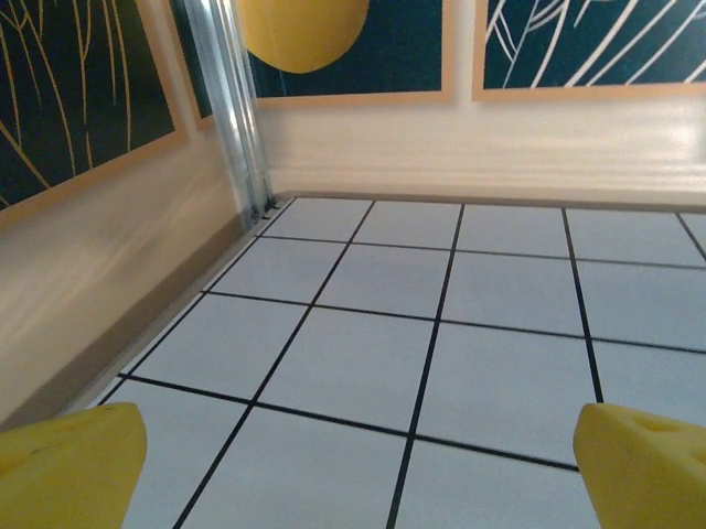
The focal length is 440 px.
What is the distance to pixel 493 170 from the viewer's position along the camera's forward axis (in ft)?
1.55

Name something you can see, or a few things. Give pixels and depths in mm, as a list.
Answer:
- worktop (441, 365): 281 mm

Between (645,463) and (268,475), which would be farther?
(268,475)

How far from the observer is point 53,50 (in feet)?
1.04

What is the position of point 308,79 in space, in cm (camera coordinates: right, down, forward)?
(-4.7, -20.8, 48.3)

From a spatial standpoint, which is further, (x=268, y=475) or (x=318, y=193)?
(x=318, y=193)

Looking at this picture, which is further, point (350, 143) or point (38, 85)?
point (350, 143)

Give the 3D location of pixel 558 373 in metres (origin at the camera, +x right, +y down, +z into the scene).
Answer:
(0.127, 0.065, 0.266)

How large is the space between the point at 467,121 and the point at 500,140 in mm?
40

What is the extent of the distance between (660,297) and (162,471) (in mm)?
349

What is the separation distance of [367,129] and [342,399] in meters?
0.33

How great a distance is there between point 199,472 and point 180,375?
0.08 metres

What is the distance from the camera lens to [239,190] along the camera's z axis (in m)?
0.54

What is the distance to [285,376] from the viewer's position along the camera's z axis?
28.6 cm

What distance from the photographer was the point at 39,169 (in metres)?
0.32

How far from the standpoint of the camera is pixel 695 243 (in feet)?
1.22

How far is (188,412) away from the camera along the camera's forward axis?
0.27 metres

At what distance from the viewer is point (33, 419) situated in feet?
1.06
